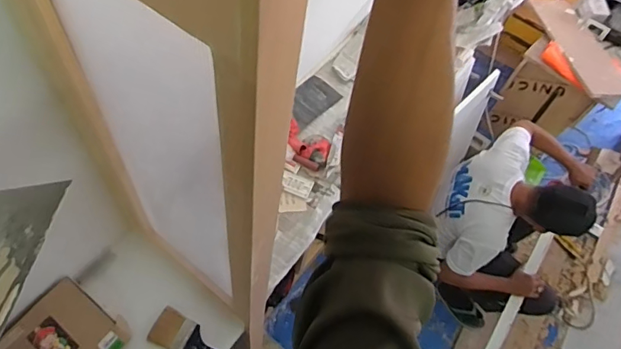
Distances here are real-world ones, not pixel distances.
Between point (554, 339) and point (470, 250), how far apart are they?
980mm

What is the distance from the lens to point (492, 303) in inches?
84.47

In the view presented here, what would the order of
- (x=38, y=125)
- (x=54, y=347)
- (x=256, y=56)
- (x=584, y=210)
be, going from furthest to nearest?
(x=584, y=210), (x=54, y=347), (x=38, y=125), (x=256, y=56)

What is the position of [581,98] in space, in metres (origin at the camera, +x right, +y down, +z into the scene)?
(1.385, -0.394, 2.433)

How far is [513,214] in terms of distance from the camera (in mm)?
1738

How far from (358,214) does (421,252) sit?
0.166 ft

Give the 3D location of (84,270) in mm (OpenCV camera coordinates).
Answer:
(-700, 298, 1358)

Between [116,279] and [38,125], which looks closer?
[38,125]

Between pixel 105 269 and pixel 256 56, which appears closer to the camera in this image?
pixel 256 56

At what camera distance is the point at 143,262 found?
1.405m

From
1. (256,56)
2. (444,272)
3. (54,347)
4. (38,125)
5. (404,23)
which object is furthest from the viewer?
(444,272)

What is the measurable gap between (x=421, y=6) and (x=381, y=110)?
0.072 meters

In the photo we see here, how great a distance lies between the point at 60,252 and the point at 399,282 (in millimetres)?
1285

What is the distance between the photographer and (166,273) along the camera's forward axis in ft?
4.594

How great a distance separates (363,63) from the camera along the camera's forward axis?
0.316 metres

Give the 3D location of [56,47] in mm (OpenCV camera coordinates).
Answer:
(-449, -225, 762)

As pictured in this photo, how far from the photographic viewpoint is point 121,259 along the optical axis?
4.597ft

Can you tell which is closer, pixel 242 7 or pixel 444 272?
pixel 242 7

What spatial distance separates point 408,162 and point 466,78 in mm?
2118

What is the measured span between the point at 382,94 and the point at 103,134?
884mm

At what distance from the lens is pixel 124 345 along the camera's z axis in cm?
126.8

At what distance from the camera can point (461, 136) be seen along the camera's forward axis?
2.543 m

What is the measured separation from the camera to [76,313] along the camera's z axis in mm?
1256
